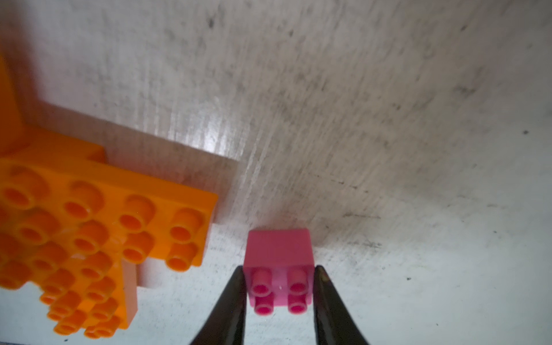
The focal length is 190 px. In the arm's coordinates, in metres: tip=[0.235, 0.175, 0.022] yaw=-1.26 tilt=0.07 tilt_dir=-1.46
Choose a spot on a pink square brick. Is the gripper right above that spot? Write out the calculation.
Pink square brick: pixel (279, 254)
Going straight down, the gripper lands at: (281, 279)
Error right in the image: about -0.001 m
Error up in the image: about 0.014 m
Image right, in the arm's axes = (cos(yaw), sin(yaw)) = (cos(-1.26), sin(-1.26)) = (0.306, -0.952)
Image up, in the arm's axes = (-sin(yaw), cos(yaw)) = (0.952, 0.306)
Move = error right * image right + error up * image up = -0.001 * (0.306, -0.952) + 0.014 * (0.952, 0.306) = (0.013, 0.005) m
Goal = tip + move = (0.235, 0.175) + (0.013, 0.005) = (0.248, 0.180) m
Length of the move = sqrt(0.013^2 + 0.005^2) = 0.014 m
Lined up (within 0.02 m)? 0.014 < 0.02, so yes
